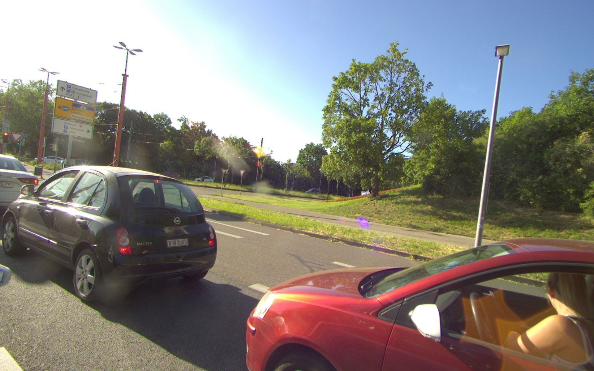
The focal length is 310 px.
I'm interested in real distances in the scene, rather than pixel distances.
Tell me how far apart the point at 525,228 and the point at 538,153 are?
18.4ft

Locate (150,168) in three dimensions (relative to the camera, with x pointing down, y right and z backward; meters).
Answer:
(-5.57, -33.18, -68.67)

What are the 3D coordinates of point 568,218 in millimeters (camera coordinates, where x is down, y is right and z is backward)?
(1197, 13553, -15320)

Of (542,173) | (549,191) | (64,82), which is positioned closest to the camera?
(549,191)

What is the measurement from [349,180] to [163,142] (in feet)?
154

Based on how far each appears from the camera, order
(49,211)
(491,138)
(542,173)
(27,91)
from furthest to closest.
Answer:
(27,91)
(542,173)
(491,138)
(49,211)

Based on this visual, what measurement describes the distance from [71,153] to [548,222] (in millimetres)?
77518

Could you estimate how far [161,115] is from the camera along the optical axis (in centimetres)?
7248

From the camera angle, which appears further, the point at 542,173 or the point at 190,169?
the point at 190,169

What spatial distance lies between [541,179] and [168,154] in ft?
236

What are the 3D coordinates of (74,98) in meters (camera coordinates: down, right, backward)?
(-6.01, -14.65, -20.00)

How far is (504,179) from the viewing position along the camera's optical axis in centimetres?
1862

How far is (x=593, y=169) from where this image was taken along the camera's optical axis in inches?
633

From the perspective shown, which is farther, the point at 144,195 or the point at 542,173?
the point at 542,173

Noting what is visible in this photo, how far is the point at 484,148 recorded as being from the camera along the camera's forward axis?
19798mm

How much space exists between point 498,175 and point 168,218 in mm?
20525

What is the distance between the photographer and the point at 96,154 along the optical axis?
215 feet

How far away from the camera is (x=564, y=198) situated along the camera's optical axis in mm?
16250

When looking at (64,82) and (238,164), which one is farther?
(238,164)

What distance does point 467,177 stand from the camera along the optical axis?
768 inches

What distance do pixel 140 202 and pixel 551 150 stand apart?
2144cm

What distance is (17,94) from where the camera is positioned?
67533 mm

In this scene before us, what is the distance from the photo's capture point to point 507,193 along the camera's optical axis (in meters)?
18.0
